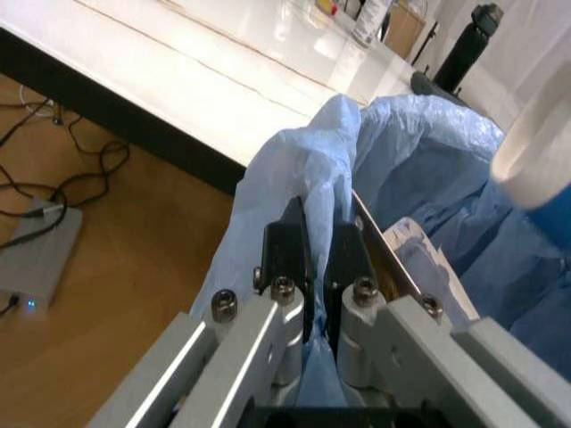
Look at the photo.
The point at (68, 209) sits 0.945 m from the camera.
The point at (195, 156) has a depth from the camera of 0.267 m.
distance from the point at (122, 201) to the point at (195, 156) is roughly 0.989 m
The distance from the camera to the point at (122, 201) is 1.098 m.
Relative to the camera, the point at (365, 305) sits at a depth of 0.088 m.
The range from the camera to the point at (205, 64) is 0.327 m.
